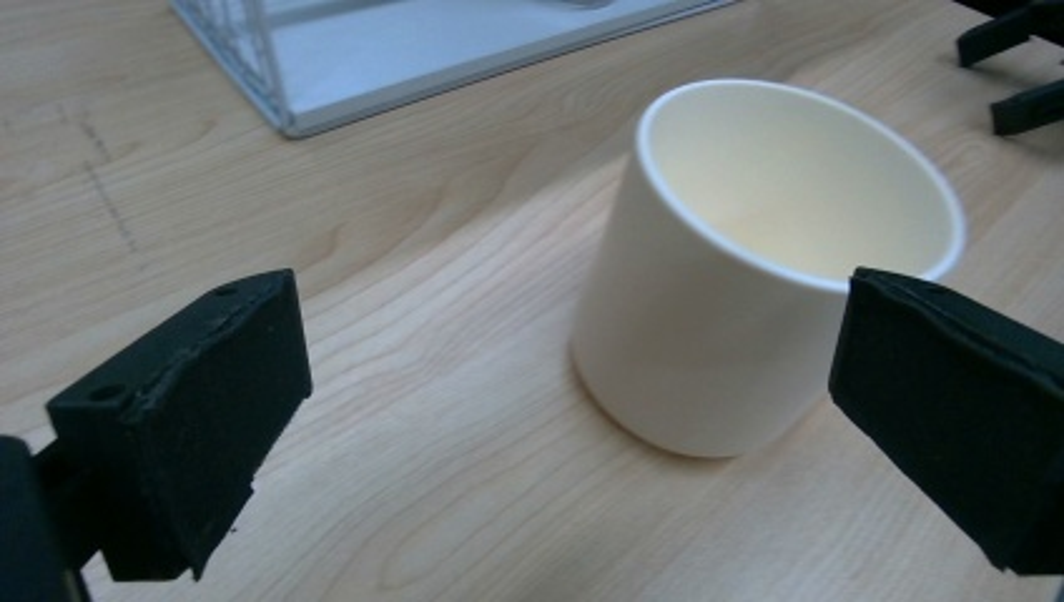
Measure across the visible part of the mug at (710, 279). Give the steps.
Physical span ≈ 12.0 cm
Opposite edges: (595, 400), (866, 118)
Apparent span = sqrt((866 - 595)^2 + (400 - 118)^2) = 391 px
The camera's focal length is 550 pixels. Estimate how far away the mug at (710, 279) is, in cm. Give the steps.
Distance from the camera = focal length * physical span / apparent span = 550 * 12.0 / 391 = 16.9 cm
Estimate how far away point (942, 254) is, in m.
0.129
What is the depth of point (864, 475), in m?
0.186
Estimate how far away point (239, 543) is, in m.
0.151
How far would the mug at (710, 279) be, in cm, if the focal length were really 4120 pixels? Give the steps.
Distance from the camera = focal length * physical span / apparent span = 4120 * 12.0 / 391 = 126.4 cm
